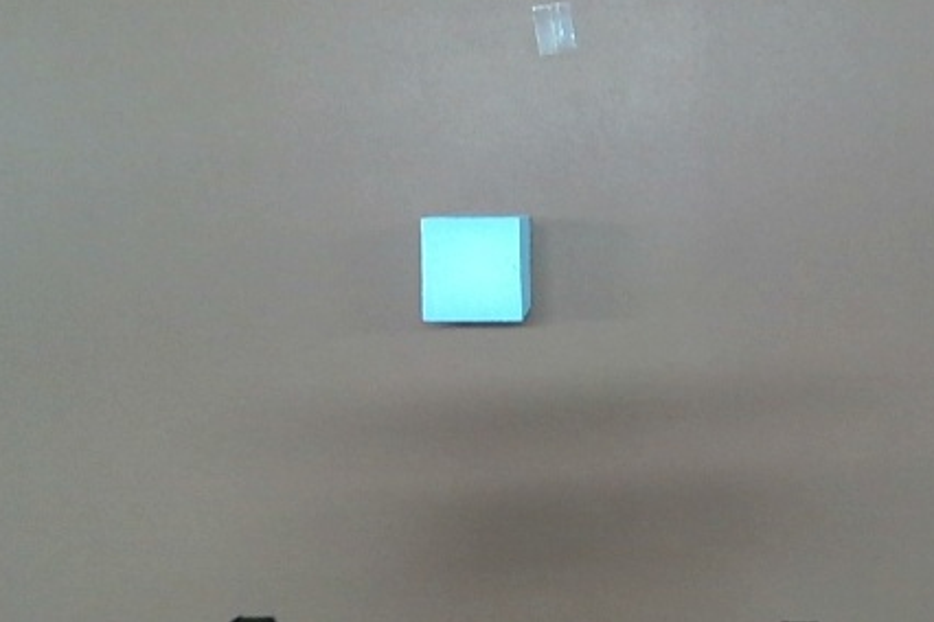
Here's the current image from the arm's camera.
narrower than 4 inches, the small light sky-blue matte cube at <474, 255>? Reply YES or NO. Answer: YES
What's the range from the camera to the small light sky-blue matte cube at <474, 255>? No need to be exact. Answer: 19 inches, roughly.
